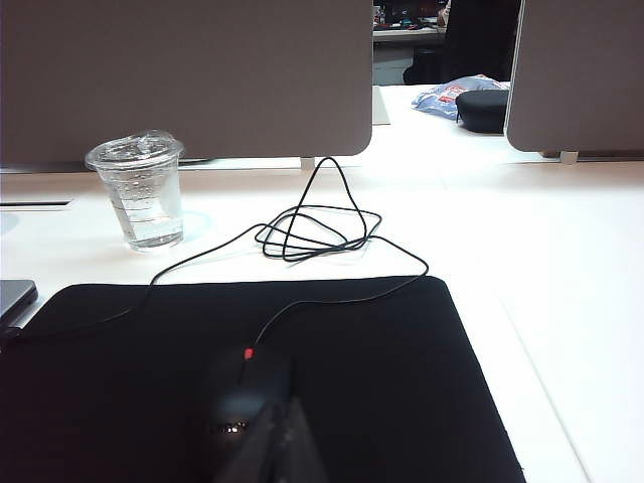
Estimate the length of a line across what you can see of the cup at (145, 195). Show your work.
Real size ≈ 12.5 cm
Edges: (128, 135), (160, 248)
Apparent size = sqrt((160 - 128)^2 + (248 - 135)^2) = 117 px
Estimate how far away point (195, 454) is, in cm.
26.3
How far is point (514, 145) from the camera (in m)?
0.701
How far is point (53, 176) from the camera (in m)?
0.741
